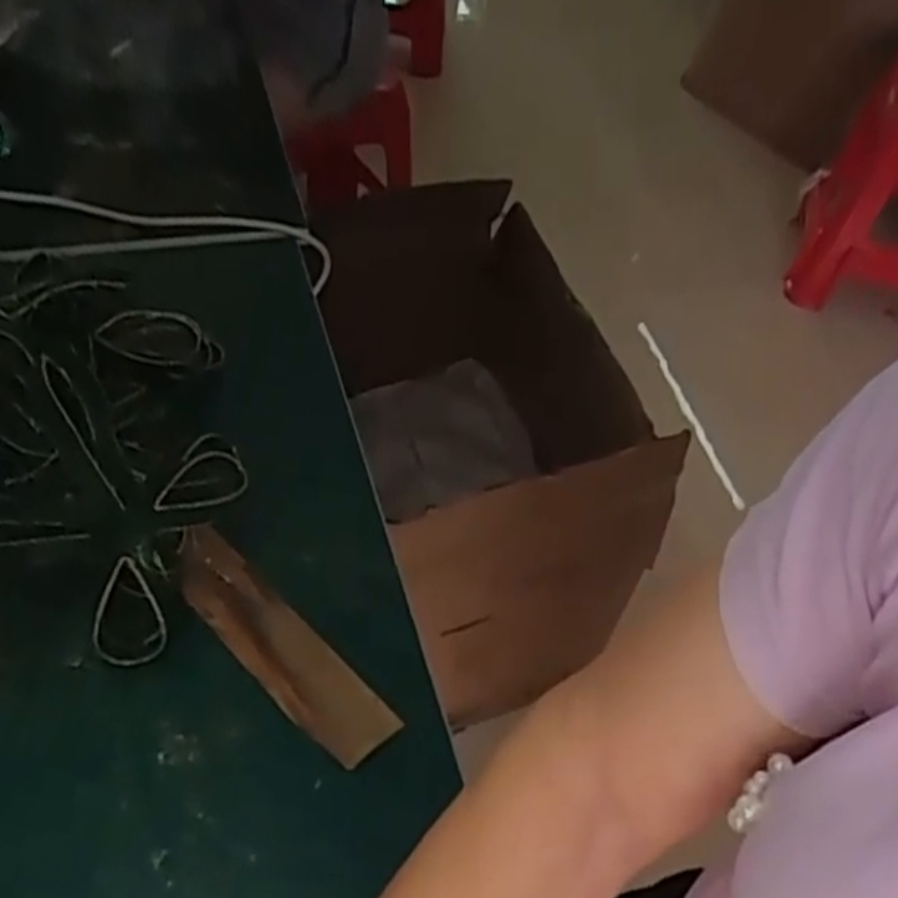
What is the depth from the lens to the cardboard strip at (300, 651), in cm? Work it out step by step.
Edge pixels: (181, 552), (375, 749)
Actual span parallel to the image plane ≈ 18.7 cm
Span in the image = √((375 − 181)² + (749 − 552)²) = 276 px
Focal length ≈ 920 px
Distance = focal length × actual span ÷ span in the image = 920 × 18.7 ÷ 276 = 62.3 cm
